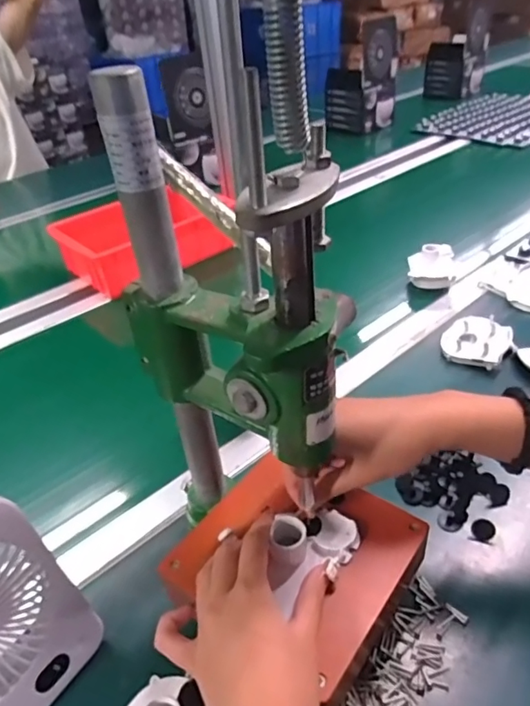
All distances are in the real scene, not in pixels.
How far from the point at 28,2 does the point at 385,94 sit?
100.0cm

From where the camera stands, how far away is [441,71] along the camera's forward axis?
1.757m

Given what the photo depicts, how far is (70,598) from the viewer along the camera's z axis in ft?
1.266

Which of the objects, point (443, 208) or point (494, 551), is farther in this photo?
point (443, 208)

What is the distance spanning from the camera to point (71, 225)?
879 mm

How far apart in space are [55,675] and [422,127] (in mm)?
1539

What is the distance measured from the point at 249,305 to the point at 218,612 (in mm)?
187

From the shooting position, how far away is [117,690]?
0.387m

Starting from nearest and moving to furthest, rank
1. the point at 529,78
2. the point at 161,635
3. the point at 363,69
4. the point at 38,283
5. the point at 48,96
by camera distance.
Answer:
1. the point at 161,635
2. the point at 363,69
3. the point at 38,283
4. the point at 529,78
5. the point at 48,96

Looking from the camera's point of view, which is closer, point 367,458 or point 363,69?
point 367,458

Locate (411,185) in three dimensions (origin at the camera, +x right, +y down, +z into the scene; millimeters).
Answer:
(359, -412, 1257)

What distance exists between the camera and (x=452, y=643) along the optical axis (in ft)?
1.268

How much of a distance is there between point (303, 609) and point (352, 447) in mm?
111

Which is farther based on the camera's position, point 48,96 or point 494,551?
point 48,96

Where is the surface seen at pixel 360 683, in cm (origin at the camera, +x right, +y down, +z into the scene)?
(6.9, 23.9, 36.9)

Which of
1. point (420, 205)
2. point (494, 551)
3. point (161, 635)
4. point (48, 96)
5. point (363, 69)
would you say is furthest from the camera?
point (48, 96)

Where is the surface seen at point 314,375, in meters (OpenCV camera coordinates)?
(0.027, 0.012, 0.282)

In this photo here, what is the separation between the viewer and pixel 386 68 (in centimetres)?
147.7

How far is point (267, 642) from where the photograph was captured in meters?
0.293

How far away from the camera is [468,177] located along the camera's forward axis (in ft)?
4.433

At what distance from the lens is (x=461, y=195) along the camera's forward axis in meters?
1.369

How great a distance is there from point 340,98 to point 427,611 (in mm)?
1446

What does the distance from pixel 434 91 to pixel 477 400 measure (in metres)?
1.788
